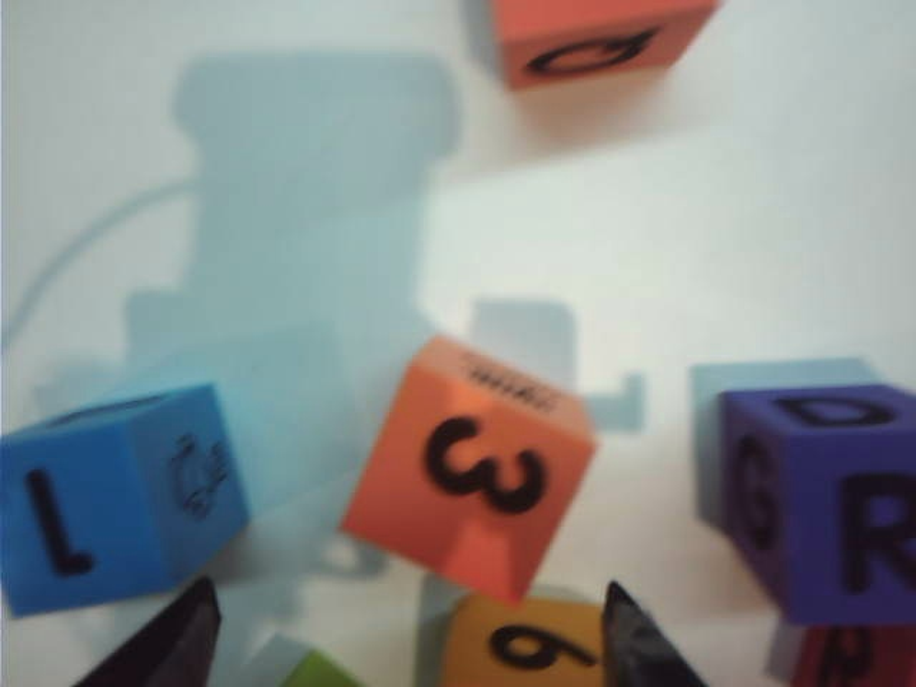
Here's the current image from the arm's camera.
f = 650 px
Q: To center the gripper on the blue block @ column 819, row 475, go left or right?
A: For the blue block @ column 819, row 475, it's right.
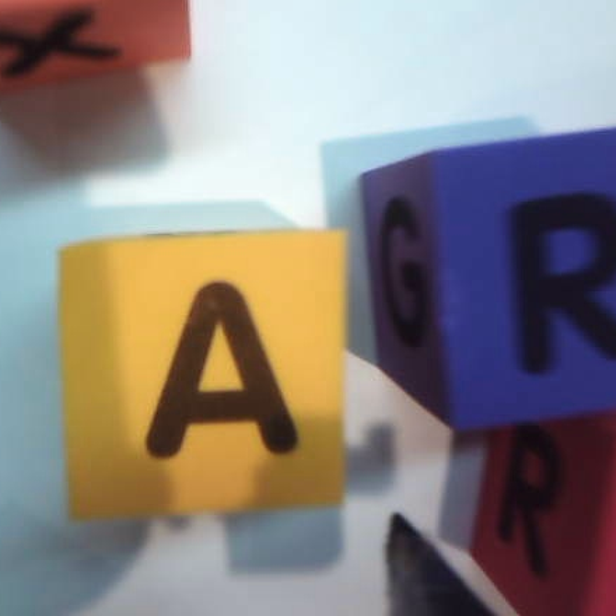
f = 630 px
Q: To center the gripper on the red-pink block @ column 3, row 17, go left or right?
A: For the red-pink block @ column 3, row 17, it's left.
